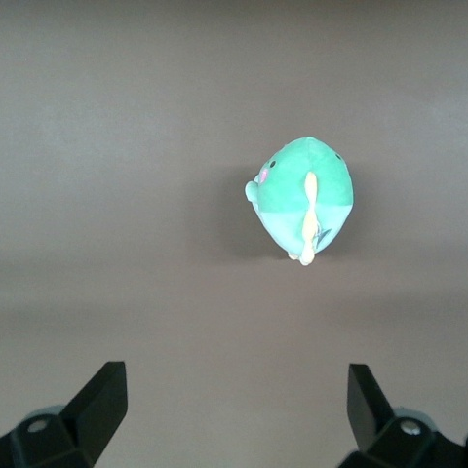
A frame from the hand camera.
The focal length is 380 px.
<question>Figure out whether the green dinosaur plush lies left or right of the hand.</question>
<answer>Right</answer>
<question>In the wrist image, what vertical offset does the green dinosaur plush have from the end effector's pointing axis?</question>
<answer>Up by 74 mm</answer>
<question>I need the approach-axis distance from the fingertips to the green dinosaur plush.</question>
<answer>Approximately 220 mm</answer>
